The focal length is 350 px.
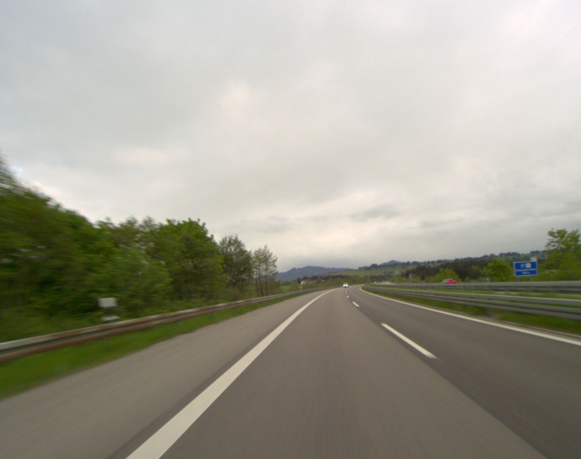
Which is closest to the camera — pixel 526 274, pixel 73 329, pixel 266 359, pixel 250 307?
pixel 266 359

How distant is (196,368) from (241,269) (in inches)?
1790

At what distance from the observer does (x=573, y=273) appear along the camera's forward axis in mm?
44216

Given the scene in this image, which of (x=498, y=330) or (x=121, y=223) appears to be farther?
(x=121, y=223)

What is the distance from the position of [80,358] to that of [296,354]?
4745mm

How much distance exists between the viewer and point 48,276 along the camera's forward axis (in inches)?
758

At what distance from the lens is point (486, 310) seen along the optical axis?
593 inches

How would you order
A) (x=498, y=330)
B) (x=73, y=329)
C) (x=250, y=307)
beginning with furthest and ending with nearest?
(x=250, y=307), (x=73, y=329), (x=498, y=330)

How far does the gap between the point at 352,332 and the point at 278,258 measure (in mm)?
52161

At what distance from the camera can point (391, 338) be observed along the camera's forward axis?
32.8 ft

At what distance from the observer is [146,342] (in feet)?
33.7

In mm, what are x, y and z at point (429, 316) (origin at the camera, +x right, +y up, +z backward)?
(6772, -4206, -16211)

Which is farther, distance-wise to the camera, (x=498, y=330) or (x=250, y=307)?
(x=250, y=307)

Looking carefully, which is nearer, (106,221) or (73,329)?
(73,329)

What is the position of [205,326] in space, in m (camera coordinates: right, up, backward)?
(-3.50, -4.04, -14.54)

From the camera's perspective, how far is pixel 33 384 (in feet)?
20.1

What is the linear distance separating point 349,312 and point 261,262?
39.6m

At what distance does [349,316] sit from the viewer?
1745cm

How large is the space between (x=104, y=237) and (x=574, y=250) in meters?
62.0

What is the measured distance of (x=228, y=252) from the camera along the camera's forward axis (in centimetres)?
5378

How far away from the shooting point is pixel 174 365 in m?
7.51

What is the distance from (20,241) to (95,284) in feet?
14.8

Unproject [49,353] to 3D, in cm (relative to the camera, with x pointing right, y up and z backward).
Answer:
(-451, -235, -675)
